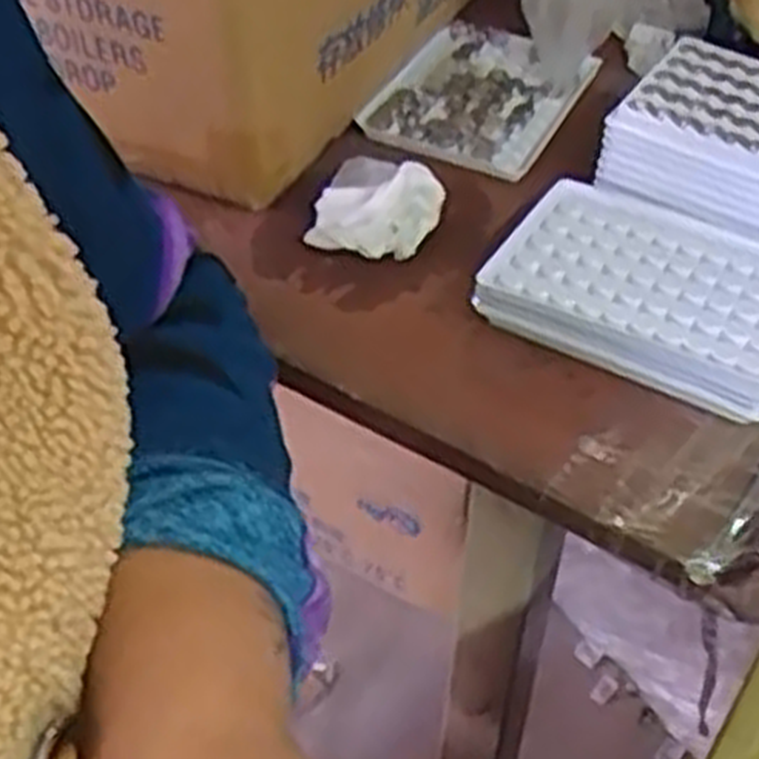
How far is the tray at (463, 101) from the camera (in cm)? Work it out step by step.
Opposite edges: (354, 120), (601, 60)
Physical size ≈ 13.2 cm
Size in the image = √((601 − 354)² + (120 − 60)²) = 254 px
Focal length ≈ 1190 px
Distance from the camera = focal length × physical size / size in the image = 1190 × 13.2 / 254 = 61.8 cm
